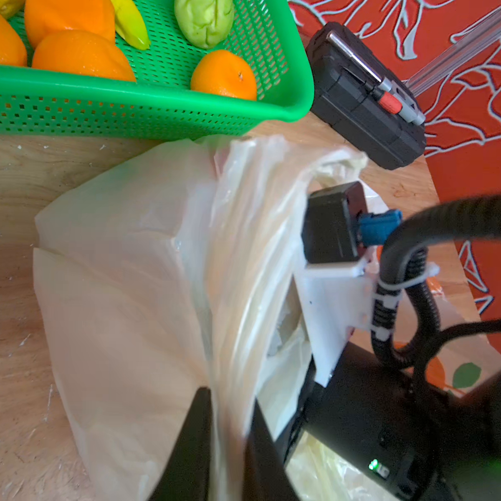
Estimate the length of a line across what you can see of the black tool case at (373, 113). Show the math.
Real size ≈ 25.1 cm
Edges: (307, 47), (417, 157)
Size in the image = sqrt((417 - 307)^2 + (157 - 47)^2) = 156 px
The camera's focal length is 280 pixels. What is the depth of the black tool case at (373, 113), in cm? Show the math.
Distance from the camera = focal length * real size / size in the image = 280 * 25.1 / 156 = 45.1 cm
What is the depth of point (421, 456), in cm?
12.9
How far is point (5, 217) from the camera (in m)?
0.211
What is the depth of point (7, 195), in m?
0.216
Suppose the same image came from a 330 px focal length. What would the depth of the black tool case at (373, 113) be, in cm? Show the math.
Distance from the camera = focal length * real size / size in the image = 330 * 25.1 / 156 = 53.1 cm
